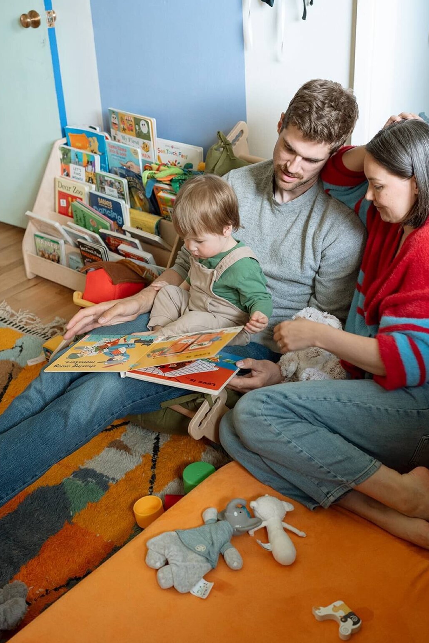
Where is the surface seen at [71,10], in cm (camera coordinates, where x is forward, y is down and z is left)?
(260, -127, 58)

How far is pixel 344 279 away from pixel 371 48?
697mm

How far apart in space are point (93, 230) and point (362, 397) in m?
1.62

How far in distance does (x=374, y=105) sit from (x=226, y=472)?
1.19 m

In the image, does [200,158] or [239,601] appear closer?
[239,601]

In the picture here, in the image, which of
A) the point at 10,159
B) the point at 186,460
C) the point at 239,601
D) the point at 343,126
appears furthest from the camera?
the point at 10,159

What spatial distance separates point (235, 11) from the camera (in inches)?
81.5

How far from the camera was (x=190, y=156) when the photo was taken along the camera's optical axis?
7.98ft

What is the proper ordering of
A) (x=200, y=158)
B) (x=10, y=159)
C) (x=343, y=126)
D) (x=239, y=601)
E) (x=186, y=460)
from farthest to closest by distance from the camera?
(x=10, y=159) → (x=200, y=158) → (x=186, y=460) → (x=343, y=126) → (x=239, y=601)

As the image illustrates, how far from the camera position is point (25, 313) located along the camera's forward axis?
255 centimetres

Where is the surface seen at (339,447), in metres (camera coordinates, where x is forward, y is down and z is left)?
(1.31, 0.26, -0.26)

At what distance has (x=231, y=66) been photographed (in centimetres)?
217

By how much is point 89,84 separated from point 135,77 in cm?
29

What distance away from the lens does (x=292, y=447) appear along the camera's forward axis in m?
1.34

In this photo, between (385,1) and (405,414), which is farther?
(385,1)

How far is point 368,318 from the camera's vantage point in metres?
1.41

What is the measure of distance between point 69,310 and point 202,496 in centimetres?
137

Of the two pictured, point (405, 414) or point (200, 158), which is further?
point (200, 158)

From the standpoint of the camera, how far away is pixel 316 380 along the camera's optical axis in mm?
1425

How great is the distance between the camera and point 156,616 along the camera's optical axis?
114cm

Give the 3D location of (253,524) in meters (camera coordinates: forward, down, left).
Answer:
(1.30, 0.42, -0.08)

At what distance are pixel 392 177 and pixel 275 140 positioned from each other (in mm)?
1020

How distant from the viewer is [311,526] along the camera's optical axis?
1309mm
